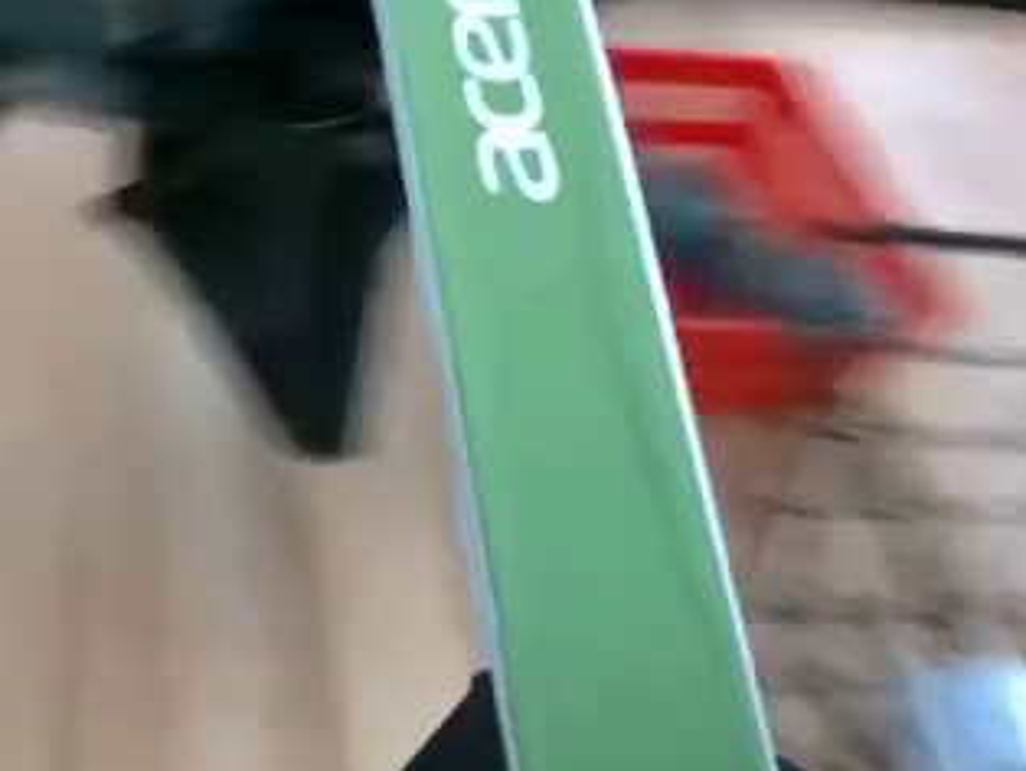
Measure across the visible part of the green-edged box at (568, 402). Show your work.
Physical span ≈ 1.7 cm
Opposite edges: (456, 427), (683, 378)
Span in pixels = sqrt((683 - 456)^2 + (427 - 378)^2) = 232 px
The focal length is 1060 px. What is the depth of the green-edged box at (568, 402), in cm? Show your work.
Distance from the camera = focal length * physical span / span in pixels = 1060 * 1.7 / 232 = 7.8 cm
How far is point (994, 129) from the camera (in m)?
0.535
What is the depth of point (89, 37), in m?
0.181
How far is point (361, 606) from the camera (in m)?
0.305
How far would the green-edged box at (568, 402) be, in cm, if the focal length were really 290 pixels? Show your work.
Distance from the camera = focal length * physical span / span in pixels = 290 * 1.7 / 232 = 2.1 cm
